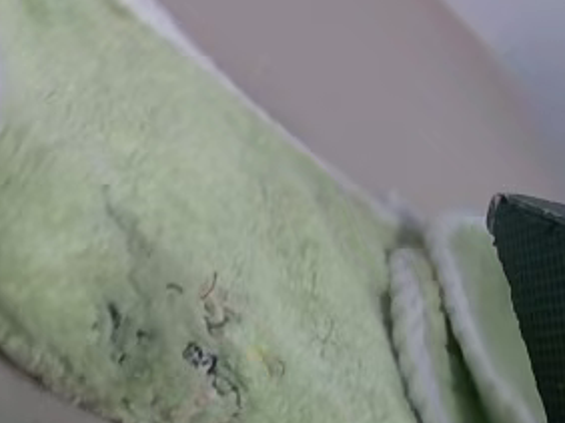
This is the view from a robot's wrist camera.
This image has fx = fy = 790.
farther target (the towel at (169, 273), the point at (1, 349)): the towel at (169, 273)
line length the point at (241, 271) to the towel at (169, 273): 3 cm
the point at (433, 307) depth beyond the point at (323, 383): 6 cm
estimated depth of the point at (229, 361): 18 cm
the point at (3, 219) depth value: 13 cm
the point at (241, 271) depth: 20 cm
